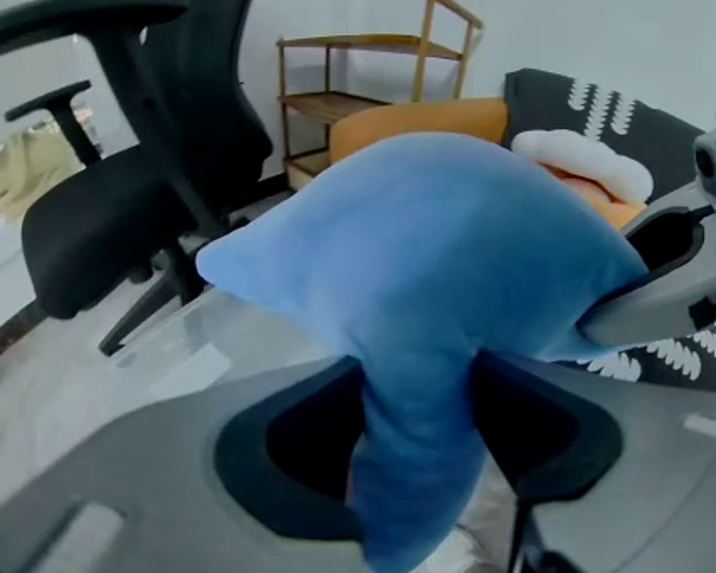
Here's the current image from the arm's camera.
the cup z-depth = Can't see any cup.
